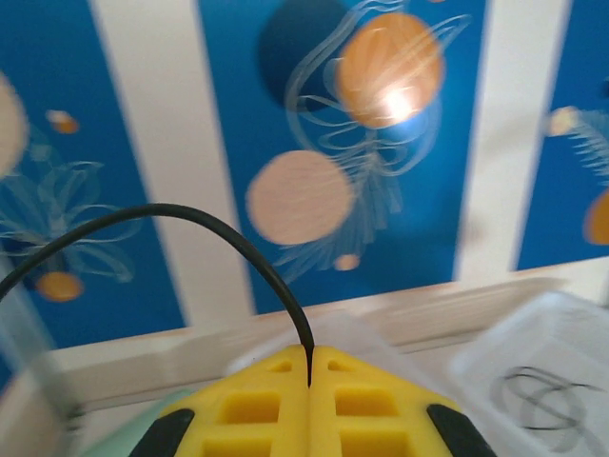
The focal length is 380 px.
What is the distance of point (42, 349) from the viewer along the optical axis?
0.675 m

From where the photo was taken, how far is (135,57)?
0.500 metres

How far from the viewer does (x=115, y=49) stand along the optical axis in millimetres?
492

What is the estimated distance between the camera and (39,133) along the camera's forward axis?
0.522 m

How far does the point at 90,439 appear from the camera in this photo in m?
0.675

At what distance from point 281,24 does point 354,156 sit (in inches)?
8.78

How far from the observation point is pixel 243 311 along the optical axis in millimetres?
719

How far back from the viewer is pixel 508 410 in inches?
24.99

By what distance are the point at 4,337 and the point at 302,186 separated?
553 mm

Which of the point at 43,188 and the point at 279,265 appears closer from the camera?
the point at 43,188

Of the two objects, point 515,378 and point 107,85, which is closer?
point 107,85

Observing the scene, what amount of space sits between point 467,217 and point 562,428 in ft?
1.232

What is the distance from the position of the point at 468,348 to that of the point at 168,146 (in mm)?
592

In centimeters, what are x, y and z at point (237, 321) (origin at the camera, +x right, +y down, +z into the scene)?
(-13.2, 18.1, 72.7)

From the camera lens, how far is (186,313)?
0.700m

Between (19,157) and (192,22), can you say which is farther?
(19,157)

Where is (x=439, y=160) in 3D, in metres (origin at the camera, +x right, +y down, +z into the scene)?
(0.229, -0.115, 0.638)
